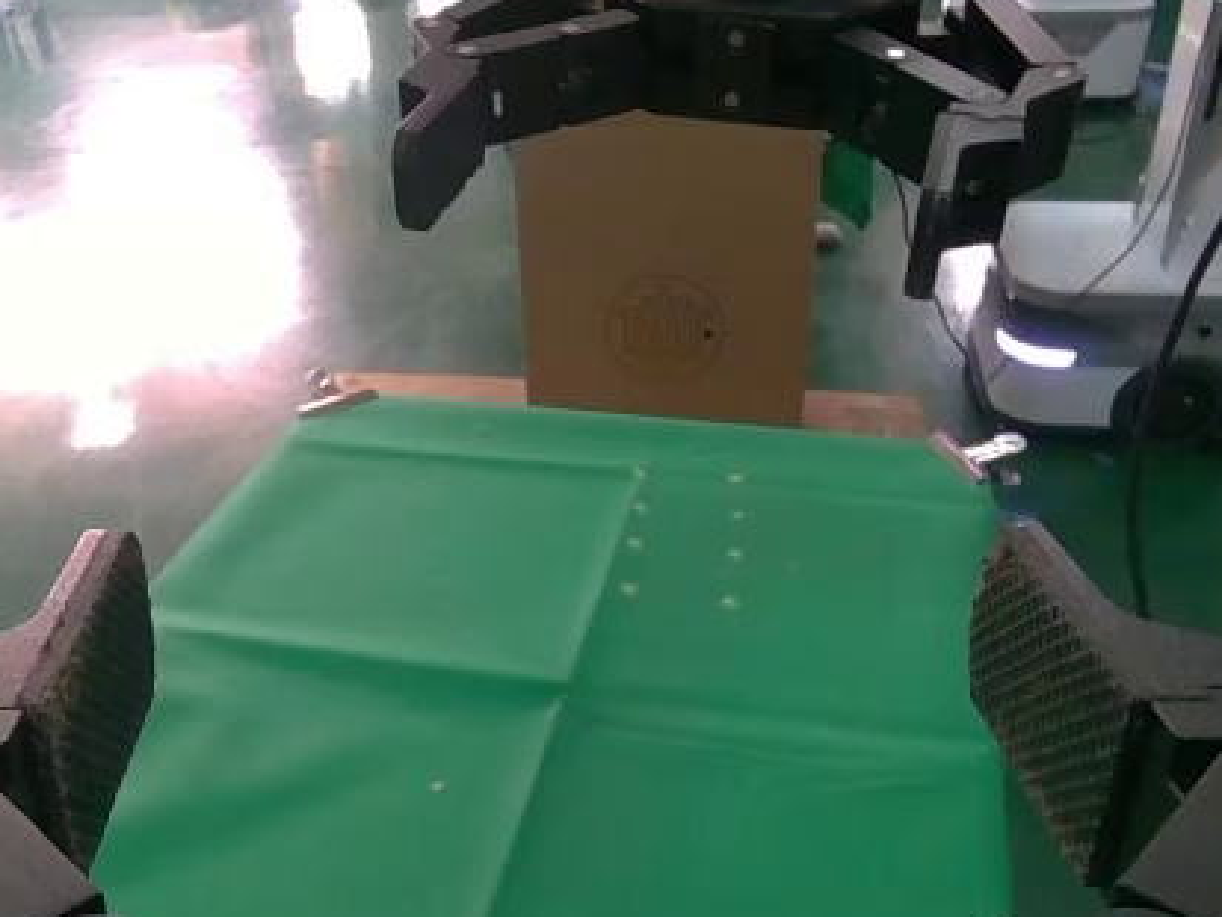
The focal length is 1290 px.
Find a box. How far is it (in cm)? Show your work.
Position in the image: (661, 202)
Opposite edges: (520, 254), (812, 277)
Apparent size = √((812 − 520)² + (277 − 254)²) = 293 px
Real size ≈ 35.8 cm
Depth = focal length × real size / apparent size = 1290 × 35.8 / 293 = 157.6 cm
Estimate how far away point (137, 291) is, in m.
2.676
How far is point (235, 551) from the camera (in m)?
0.932
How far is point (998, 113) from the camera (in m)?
0.239
